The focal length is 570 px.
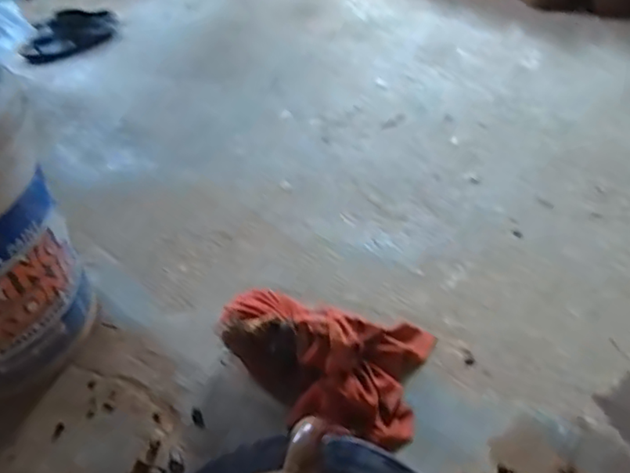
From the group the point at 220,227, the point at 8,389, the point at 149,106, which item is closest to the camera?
the point at 8,389

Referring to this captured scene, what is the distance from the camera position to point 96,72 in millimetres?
1474

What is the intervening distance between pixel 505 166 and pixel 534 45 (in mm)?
498

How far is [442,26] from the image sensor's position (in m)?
1.494

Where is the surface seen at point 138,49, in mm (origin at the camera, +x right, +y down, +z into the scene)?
(-464, -490, 1508)

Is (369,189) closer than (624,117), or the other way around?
(369,189)

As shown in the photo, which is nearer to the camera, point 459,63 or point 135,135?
point 135,135

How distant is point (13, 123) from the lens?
633 millimetres

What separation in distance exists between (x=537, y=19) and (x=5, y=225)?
1.375 meters

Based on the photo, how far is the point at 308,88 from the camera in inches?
51.37

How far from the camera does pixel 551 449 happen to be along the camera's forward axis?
668 mm

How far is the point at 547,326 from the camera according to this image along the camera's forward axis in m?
0.802

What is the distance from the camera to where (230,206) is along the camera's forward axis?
103.0 cm

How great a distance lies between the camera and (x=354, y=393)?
0.707m

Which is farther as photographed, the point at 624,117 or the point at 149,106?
the point at 149,106

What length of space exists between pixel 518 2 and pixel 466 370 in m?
1.212

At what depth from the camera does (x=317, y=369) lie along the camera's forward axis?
71.0 centimetres

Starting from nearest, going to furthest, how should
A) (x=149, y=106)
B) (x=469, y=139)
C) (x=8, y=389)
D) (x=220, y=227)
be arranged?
(x=8, y=389) → (x=220, y=227) → (x=469, y=139) → (x=149, y=106)

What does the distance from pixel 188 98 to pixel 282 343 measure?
0.776 meters

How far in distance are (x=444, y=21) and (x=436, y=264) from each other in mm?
883

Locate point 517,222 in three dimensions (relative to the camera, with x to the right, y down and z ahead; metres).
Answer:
(0.340, -0.024, 0.963)

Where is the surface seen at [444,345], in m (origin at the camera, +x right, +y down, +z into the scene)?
(0.178, 0.151, 0.793)

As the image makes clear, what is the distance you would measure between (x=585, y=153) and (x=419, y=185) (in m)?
0.318
